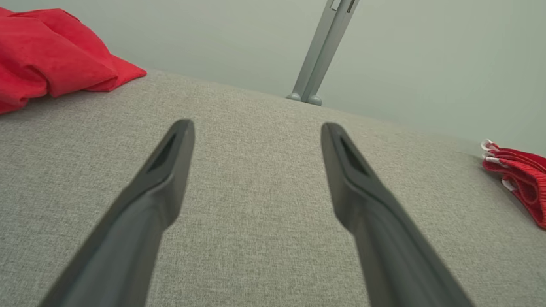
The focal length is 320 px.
I'm trying to tell which is farther from the camera, the spot at pixel <453, 162> or the spot at pixel <346, 304>.
That would be the spot at pixel <453, 162>.

From this vantage point, how far off is the spot at pixel <273, 39>?
The depth is 68.1 cm.

What's the z-distance of the spot at pixel <83, 214> from the camera?
About 21.6 cm from the camera.

